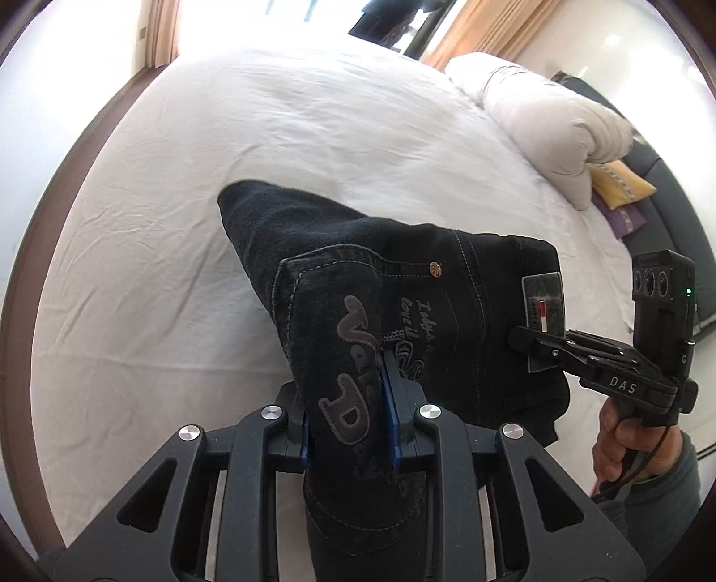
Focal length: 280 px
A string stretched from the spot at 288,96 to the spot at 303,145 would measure 15.2 cm.
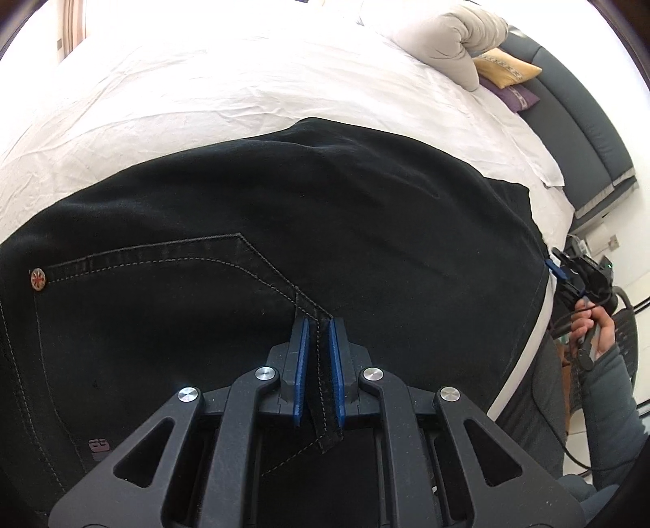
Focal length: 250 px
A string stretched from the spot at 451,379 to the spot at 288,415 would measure 14.2 cm.
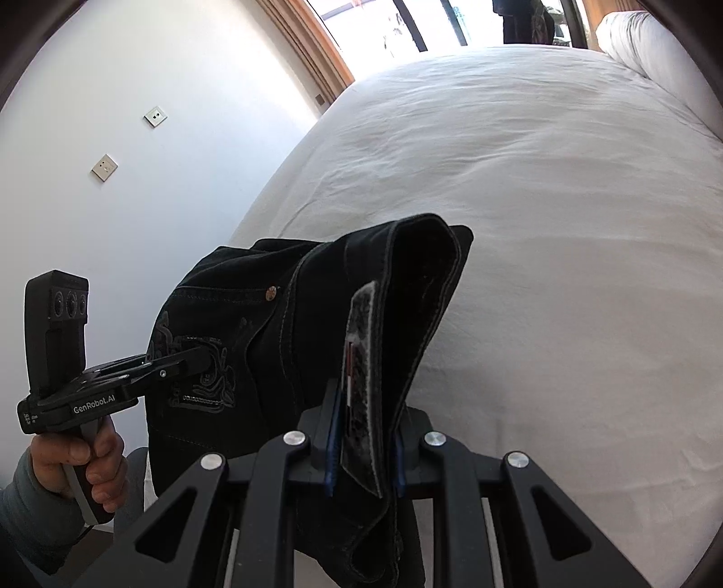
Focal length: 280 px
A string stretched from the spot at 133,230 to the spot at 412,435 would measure 129.5 cm.
